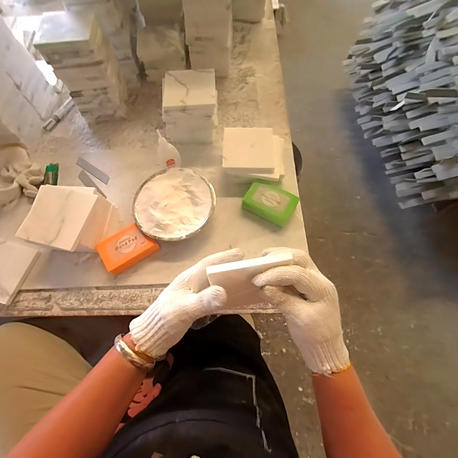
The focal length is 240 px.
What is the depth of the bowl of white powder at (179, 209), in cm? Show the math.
Opposite edges: (132, 204), (215, 204)
Physical size ~ 16.1 cm
Size in the image = 215 - 132 = 83 px
Depth = focal length * physical size / size in the image = 240 * 16.1 / 83 = 46.6 cm
